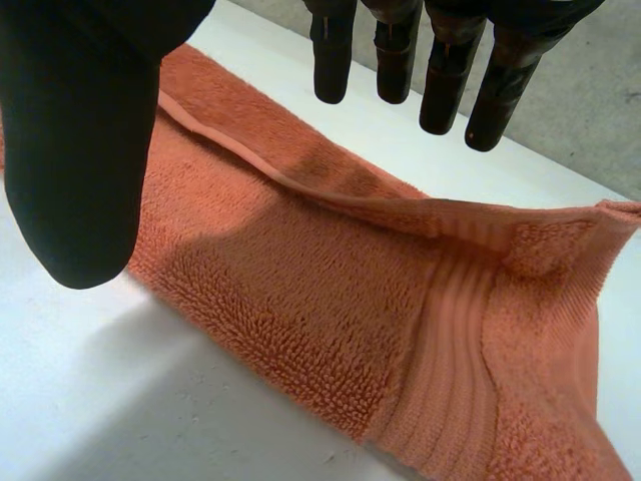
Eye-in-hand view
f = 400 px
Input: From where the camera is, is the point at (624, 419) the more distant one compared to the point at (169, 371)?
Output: yes
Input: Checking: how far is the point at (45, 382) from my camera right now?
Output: approximately 0.114 m
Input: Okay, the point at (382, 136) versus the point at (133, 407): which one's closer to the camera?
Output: the point at (133, 407)
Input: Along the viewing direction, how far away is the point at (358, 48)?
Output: approximately 0.608 m
